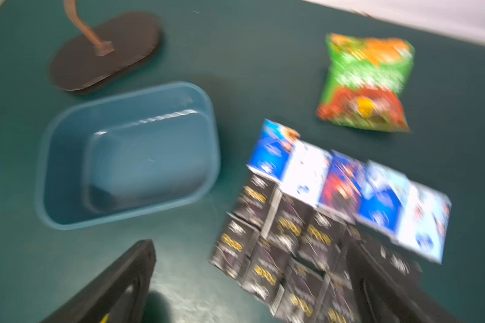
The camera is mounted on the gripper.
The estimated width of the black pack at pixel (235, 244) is 47 mm.
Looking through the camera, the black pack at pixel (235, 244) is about 282 mm away.
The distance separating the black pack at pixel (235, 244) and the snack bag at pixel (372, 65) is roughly 320 mm.
